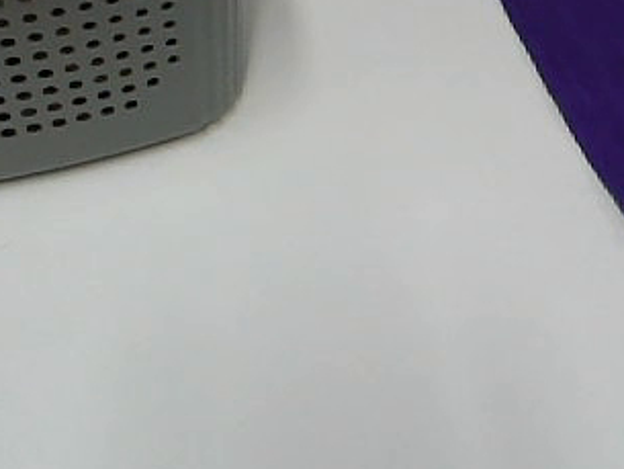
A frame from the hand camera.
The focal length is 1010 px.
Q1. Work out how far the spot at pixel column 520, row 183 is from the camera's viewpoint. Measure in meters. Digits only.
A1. 0.445

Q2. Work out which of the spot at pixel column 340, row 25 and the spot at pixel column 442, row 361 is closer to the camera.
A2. spot at pixel column 442, row 361

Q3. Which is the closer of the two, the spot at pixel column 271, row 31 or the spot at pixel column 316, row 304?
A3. spot at pixel column 316, row 304

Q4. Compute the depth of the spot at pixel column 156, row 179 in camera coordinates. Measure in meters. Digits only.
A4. 0.443

